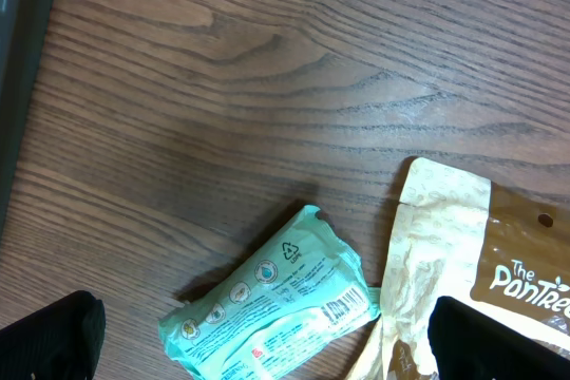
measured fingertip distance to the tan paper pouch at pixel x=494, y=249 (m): 0.140
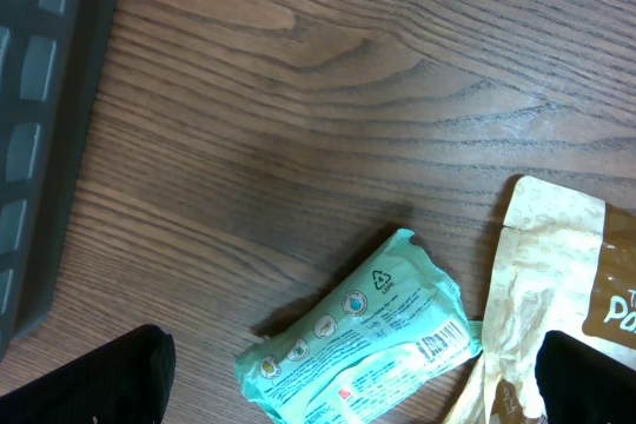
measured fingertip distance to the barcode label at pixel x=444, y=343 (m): 0.118
